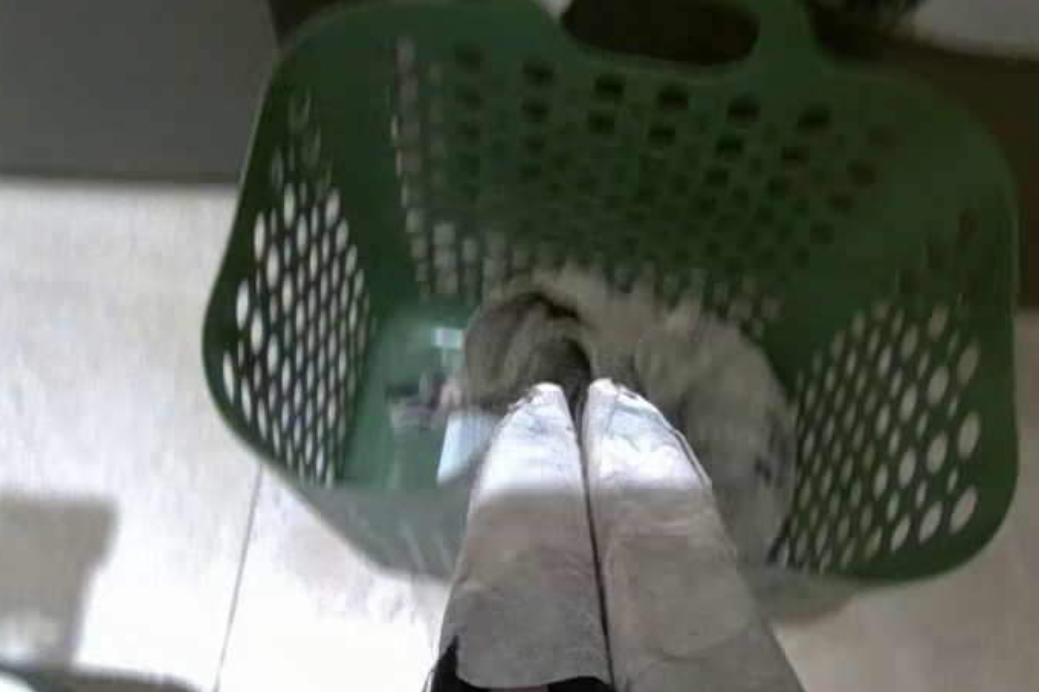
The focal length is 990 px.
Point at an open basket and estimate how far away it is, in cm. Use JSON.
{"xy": [888, 206], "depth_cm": 57.9}
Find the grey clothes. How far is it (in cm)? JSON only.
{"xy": [705, 359], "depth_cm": 67.6}
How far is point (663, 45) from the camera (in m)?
0.52
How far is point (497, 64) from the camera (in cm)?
54.7
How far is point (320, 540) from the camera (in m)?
0.74
